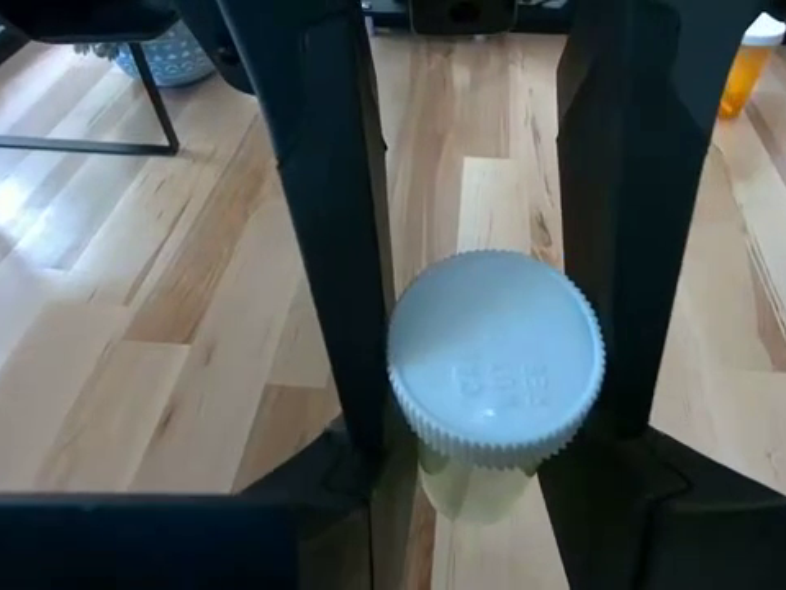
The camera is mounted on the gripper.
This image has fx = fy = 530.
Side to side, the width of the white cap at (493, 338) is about 1.1 inches.
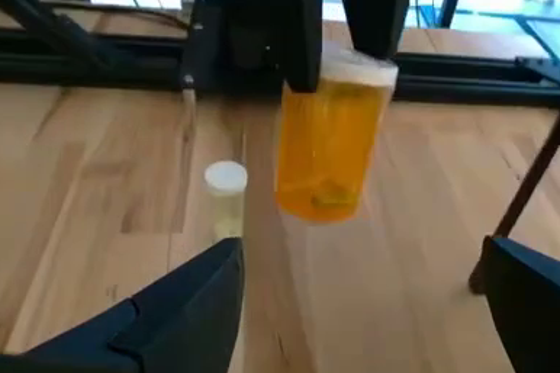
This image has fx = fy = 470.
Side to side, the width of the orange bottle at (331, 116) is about 1.6 inches.
